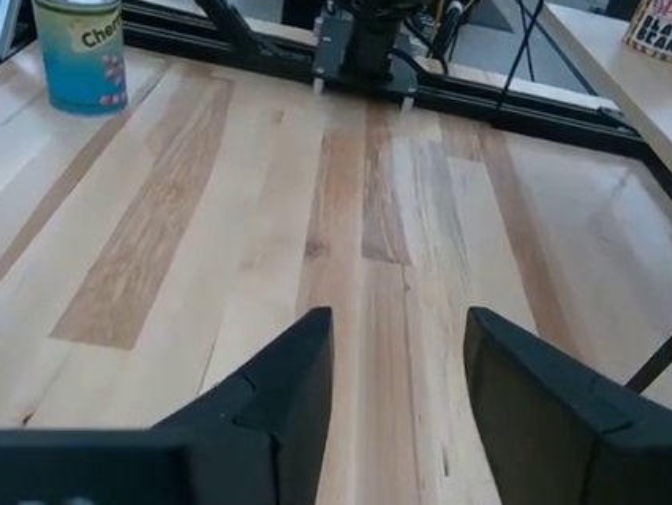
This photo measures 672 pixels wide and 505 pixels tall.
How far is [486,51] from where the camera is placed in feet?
9.394

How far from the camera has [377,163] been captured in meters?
0.500

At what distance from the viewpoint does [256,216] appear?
1.336 feet

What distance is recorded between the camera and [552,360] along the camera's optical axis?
79 millimetres

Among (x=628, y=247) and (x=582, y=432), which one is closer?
(x=582, y=432)

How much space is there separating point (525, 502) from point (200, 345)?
256mm

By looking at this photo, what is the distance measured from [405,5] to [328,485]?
474 mm

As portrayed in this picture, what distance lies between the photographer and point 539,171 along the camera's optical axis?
55.3 cm

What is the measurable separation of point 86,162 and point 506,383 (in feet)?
1.361

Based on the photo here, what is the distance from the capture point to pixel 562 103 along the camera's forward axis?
25.86 inches

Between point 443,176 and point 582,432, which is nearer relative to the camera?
point 582,432

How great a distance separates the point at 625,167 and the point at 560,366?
24.72 inches

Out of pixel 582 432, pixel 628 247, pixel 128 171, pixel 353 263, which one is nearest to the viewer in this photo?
pixel 582 432

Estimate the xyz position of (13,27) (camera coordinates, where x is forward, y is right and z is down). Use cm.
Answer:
(51.9, -32.3, -22.5)

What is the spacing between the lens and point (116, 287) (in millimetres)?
329

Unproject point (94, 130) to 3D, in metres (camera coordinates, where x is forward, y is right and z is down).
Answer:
(0.453, -0.211, -0.106)

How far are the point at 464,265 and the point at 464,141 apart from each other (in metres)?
0.214

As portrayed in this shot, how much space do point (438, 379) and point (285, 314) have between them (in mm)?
106

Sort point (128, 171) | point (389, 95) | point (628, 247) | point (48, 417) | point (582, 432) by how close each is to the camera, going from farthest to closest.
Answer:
point (389, 95) > point (628, 247) > point (128, 171) > point (48, 417) > point (582, 432)

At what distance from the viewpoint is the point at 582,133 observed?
24.25 inches

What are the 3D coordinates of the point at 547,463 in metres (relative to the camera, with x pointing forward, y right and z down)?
(0.069, 0.029, 0.029)

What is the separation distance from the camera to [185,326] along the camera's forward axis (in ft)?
1.035
